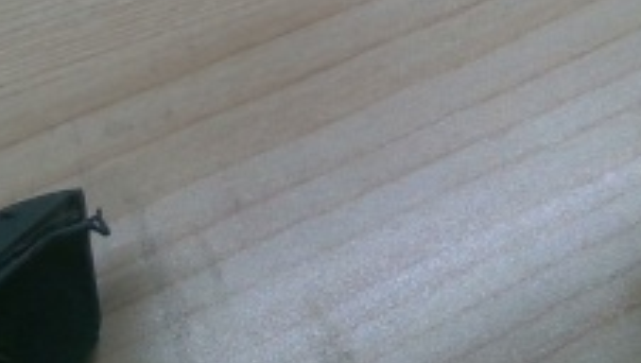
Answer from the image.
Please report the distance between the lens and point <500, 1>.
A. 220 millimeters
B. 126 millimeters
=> B.
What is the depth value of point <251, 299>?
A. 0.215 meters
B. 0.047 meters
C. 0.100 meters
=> C.
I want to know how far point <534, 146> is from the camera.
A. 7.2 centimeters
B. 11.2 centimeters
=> B.
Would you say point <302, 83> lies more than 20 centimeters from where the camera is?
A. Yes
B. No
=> B.
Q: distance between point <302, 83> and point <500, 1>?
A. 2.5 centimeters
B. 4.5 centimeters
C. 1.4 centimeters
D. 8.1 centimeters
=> B.
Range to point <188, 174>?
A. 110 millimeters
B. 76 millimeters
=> A.
